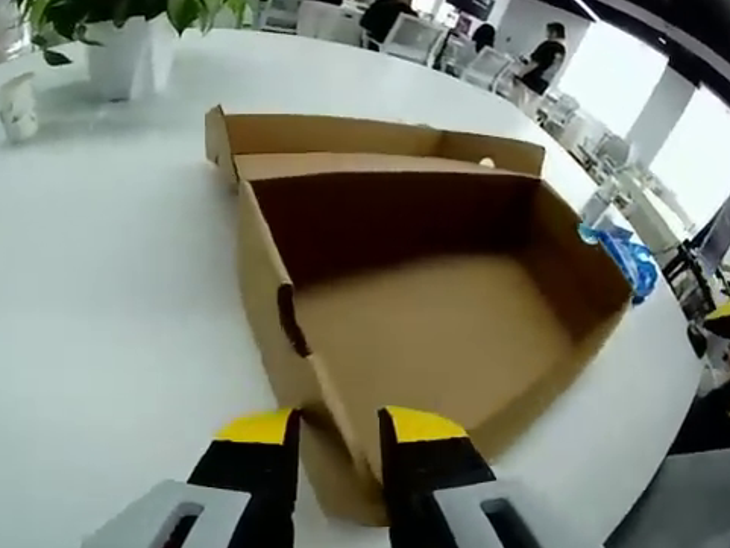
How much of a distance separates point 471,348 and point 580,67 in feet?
18.926

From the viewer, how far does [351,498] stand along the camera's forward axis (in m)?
0.097

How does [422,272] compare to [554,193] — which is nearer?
[422,272]

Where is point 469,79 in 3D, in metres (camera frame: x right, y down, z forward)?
(1.062, -1.891, 2.619)

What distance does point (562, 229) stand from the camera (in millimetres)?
279

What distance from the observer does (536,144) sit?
0.966 ft

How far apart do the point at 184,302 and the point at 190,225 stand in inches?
2.86

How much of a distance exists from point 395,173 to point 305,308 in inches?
4.05

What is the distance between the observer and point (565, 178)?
0.644 metres

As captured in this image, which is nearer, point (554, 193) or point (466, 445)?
point (466, 445)

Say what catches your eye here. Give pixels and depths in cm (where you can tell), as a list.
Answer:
- white table (44, 304)
- brown shoe box (436, 318): 22.6 cm
- small white cup (18, 105)

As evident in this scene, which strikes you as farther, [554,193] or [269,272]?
[554,193]

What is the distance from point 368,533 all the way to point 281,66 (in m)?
0.689

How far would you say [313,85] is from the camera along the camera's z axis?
0.481 meters

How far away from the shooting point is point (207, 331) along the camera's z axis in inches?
7.12

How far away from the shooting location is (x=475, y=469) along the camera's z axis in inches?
2.76

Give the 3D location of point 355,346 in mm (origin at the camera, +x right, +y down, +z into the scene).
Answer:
(-5, 45, 195)

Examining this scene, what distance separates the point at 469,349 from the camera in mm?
213
